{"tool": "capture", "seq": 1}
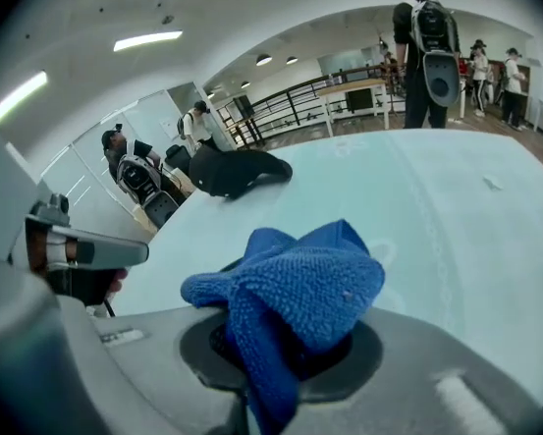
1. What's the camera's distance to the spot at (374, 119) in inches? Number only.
79.3
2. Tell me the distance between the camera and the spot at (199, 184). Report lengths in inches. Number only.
12.9
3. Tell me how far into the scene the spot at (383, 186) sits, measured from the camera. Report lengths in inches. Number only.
7.9
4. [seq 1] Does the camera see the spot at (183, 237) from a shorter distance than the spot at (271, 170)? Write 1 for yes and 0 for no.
0
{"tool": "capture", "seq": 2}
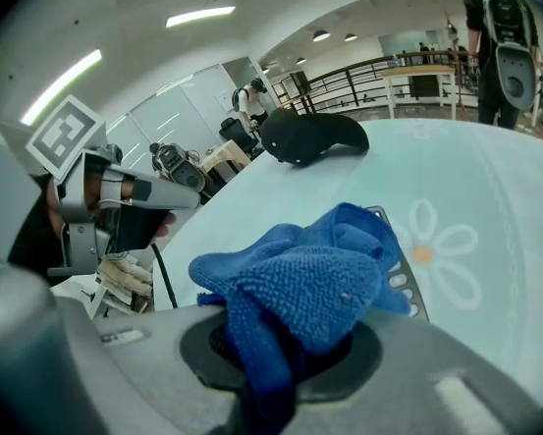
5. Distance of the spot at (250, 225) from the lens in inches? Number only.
11.7
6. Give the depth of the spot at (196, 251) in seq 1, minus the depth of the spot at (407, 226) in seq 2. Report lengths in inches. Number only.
6.3
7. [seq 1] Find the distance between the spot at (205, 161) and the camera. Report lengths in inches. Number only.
11.4
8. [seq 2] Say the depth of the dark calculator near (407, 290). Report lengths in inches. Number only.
3.4
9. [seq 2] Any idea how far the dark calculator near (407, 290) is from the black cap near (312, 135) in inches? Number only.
11.3
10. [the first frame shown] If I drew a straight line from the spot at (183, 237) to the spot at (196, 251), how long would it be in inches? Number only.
4.3
